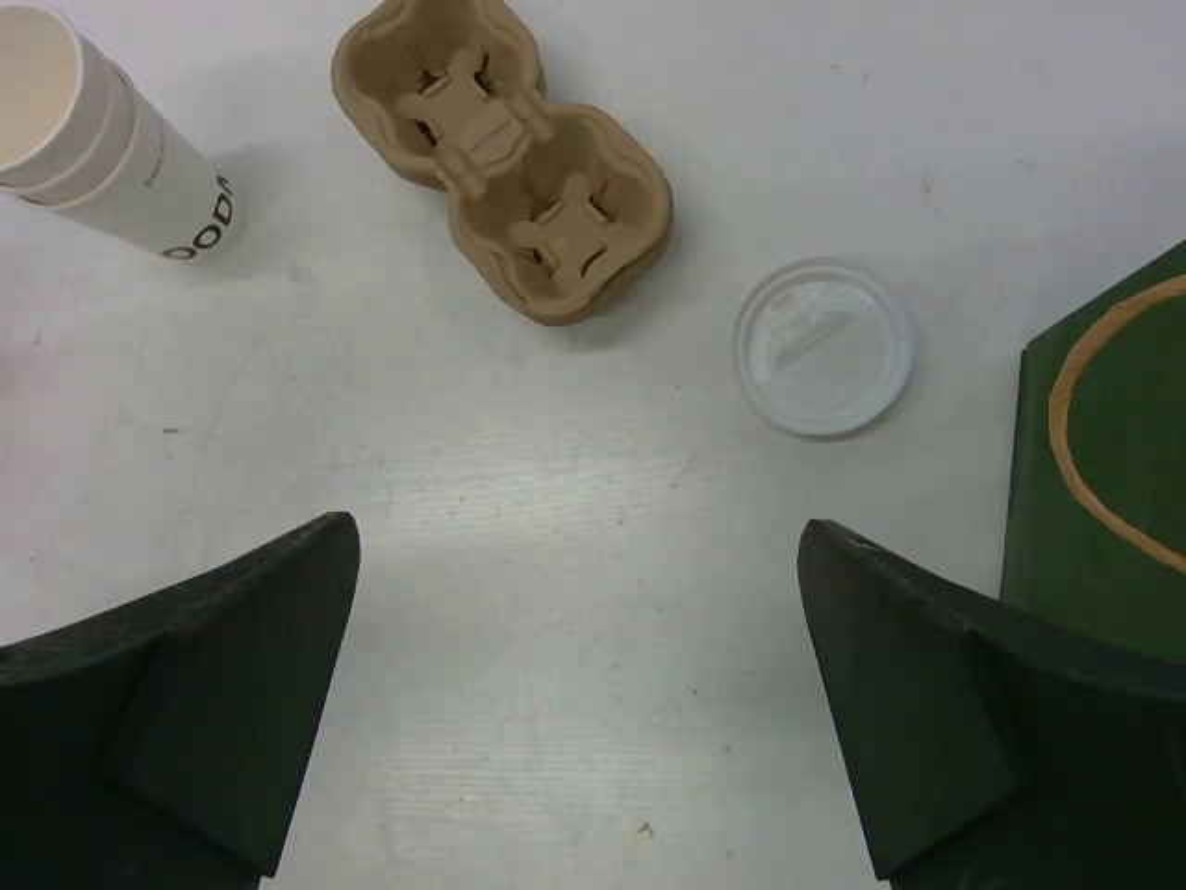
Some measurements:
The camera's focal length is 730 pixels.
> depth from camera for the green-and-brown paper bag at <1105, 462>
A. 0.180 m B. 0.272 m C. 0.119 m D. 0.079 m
B
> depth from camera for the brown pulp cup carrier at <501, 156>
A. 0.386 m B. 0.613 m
A
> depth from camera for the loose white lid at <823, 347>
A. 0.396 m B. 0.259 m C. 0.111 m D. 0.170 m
A
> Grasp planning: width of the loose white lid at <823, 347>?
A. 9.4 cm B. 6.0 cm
A
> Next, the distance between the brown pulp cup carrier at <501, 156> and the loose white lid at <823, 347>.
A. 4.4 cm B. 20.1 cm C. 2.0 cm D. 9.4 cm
B
